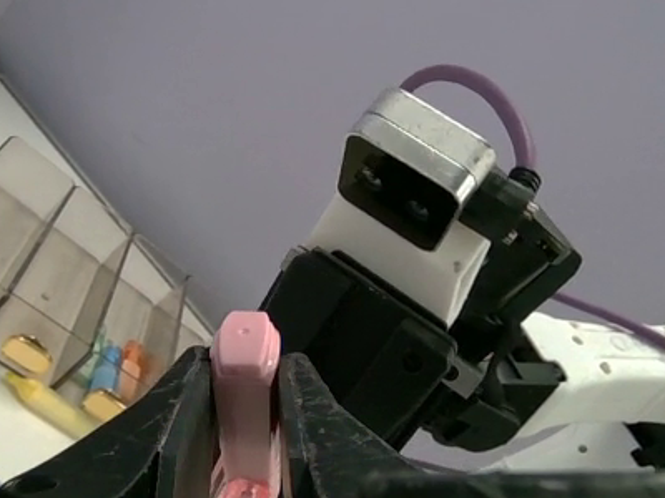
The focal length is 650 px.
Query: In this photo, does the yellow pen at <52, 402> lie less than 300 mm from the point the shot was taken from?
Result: no
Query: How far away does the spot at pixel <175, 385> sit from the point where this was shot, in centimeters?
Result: 11.3 cm
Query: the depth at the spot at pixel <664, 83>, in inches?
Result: 27.7 in
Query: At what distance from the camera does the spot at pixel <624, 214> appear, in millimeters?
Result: 731 mm
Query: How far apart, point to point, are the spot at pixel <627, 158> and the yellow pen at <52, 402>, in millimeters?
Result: 621 mm
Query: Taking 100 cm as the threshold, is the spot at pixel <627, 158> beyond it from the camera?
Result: no
